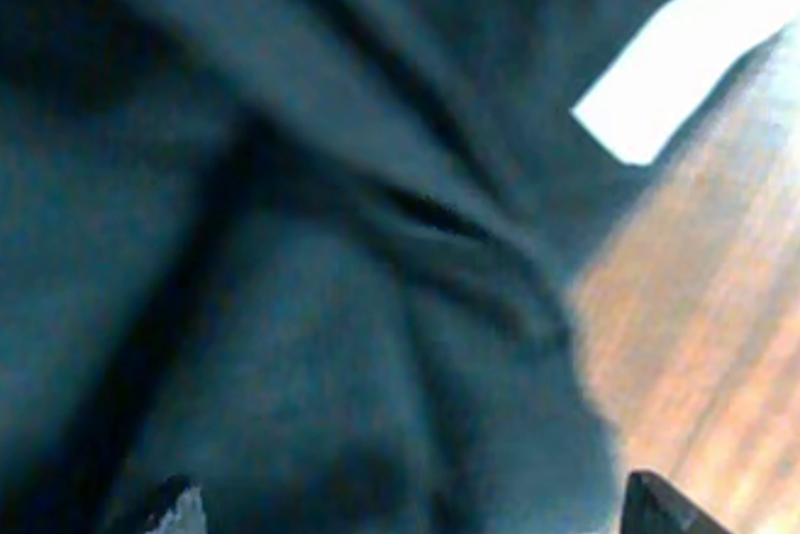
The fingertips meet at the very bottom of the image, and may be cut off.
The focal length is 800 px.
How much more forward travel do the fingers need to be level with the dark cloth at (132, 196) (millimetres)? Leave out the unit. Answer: 33
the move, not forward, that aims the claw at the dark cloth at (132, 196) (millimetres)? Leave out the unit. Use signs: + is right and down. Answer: -40, -27
